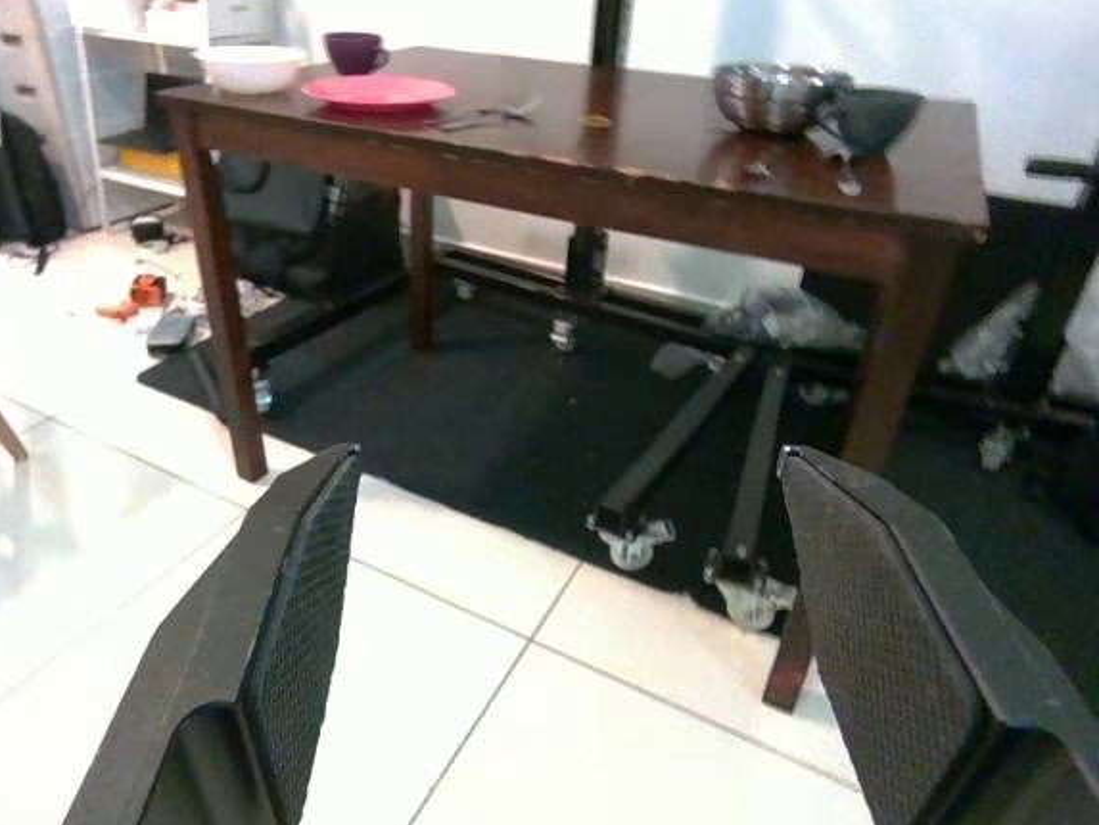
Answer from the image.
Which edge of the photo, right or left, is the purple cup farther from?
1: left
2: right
2

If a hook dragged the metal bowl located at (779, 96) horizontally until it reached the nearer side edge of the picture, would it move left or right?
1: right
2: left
1

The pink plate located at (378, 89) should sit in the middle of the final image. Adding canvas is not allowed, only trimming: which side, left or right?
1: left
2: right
2

